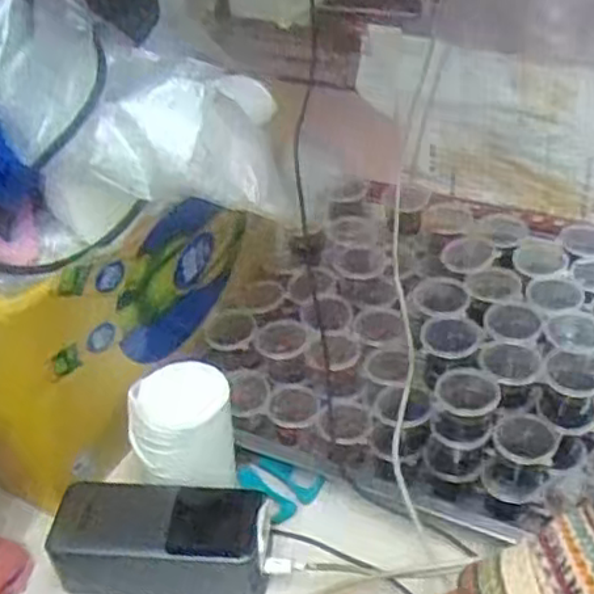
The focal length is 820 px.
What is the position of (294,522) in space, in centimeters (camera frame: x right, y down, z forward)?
(-0.2, 15.1, 54.4)

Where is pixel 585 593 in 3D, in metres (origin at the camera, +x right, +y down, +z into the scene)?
(0.106, 0.109, 0.297)

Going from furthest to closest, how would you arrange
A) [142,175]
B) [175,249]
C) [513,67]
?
[513,67] > [175,249] > [142,175]

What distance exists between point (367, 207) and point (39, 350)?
32.2cm

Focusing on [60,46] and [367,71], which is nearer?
[60,46]

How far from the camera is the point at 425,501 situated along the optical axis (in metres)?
0.53

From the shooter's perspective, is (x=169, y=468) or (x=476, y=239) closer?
(x=169, y=468)

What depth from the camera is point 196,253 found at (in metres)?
0.52

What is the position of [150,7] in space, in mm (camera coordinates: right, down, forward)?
(-101, -199, 569)

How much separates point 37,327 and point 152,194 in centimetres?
9.4

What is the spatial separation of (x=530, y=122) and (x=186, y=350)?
311 millimetres

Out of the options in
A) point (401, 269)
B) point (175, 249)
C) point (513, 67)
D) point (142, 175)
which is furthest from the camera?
point (401, 269)

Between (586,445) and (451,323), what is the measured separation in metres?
0.12

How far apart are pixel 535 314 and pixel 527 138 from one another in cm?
16.0

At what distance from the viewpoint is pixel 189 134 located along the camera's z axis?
43.9cm

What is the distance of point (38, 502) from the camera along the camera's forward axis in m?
0.55

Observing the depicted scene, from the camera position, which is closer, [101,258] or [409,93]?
[101,258]

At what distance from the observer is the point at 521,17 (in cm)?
71.8

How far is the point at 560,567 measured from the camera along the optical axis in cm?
30.9

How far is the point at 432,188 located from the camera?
0.69m

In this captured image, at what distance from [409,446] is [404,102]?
0.28 metres

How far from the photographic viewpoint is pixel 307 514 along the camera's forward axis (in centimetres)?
54.5

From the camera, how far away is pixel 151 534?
48.8 cm
